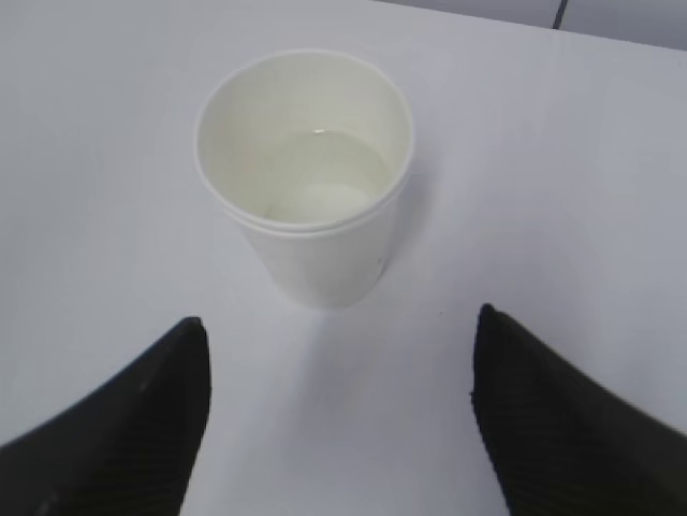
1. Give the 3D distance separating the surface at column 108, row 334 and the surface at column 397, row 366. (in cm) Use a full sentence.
From the surface at column 108, row 334 to the surface at column 397, row 366 it is 12.9 centimeters.
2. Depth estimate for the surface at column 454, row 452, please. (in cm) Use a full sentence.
The surface at column 454, row 452 has a depth from the camera of 20.4 centimeters.
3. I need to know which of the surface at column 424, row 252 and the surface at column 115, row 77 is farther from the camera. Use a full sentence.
For the surface at column 424, row 252 versus the surface at column 115, row 77, the deeper object is the surface at column 115, row 77.
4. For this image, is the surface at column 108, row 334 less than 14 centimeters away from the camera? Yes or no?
No.
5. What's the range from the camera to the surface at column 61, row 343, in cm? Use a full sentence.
From the viewpoint of this photo, the surface at column 61, row 343 is 23.7 centimeters away.
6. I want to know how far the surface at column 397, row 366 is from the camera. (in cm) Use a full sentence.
The camera's distance to the surface at column 397, row 366 comes out to 22.3 centimeters.
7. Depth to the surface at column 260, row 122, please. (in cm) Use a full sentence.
Along the camera's viewing axis, the surface at column 260, row 122 is 20.9 centimeters out.
